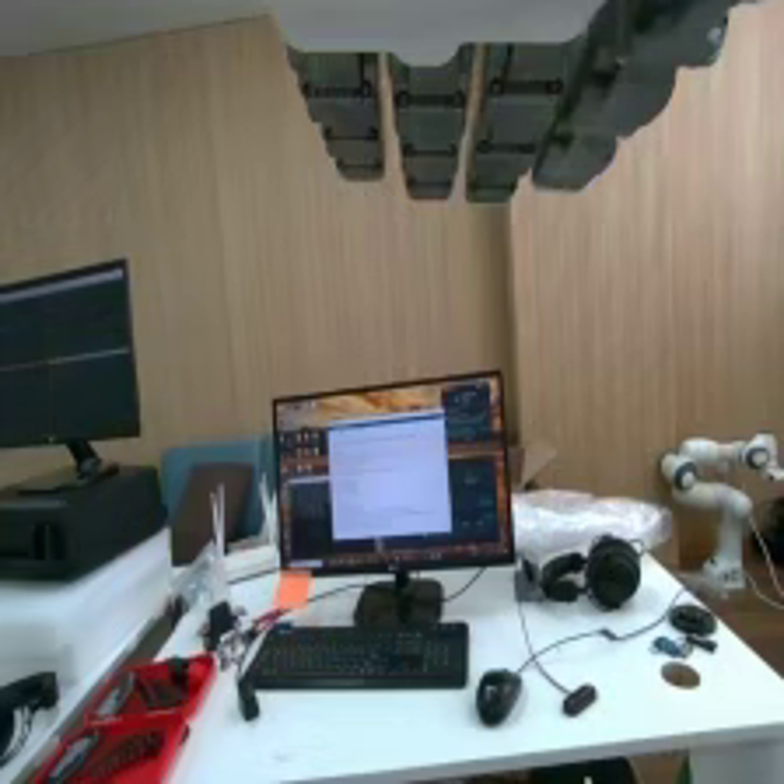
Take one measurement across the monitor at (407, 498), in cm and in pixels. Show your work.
Actual size: about 51.6 cm
Edges: (281, 508), (508, 491)
Apparent size = sqrt((508 - 281)^2 + (508 - 491)^2) = 228 px
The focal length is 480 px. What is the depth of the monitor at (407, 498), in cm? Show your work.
Depth = focal length * actual size / apparent size = 480 * 51.6 / 228 = 108.6 cm
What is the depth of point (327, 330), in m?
2.642
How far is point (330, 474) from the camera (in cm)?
109.9
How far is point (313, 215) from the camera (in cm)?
260.3
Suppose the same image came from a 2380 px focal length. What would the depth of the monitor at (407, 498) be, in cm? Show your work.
Depth = focal length * actual size / apparent size = 2380 * 51.6 / 228 = 538.6 cm
